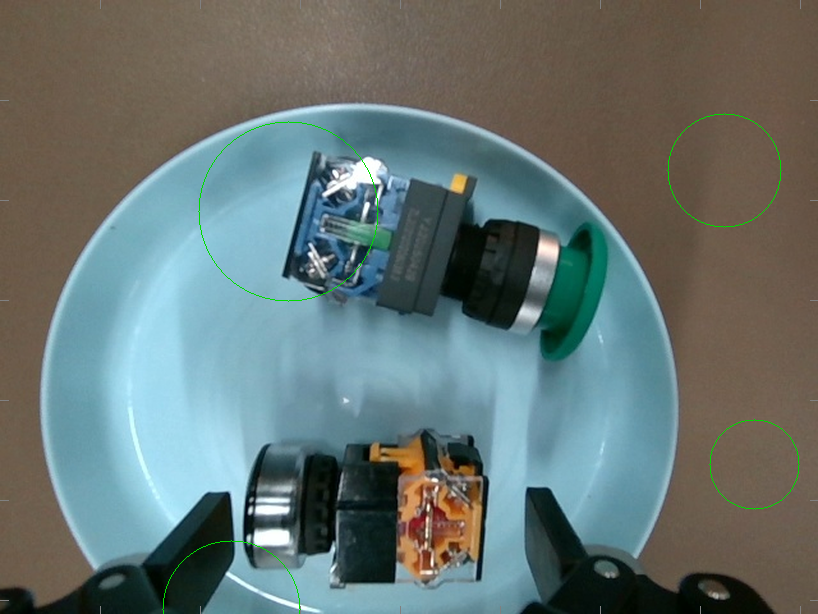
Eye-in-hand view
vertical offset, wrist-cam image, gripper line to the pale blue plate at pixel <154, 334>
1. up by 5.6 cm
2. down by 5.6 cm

1

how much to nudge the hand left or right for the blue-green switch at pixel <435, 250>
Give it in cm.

Right by 1.6 cm

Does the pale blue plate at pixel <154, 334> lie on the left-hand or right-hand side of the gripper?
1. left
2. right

1

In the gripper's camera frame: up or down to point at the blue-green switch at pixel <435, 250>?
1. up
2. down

1

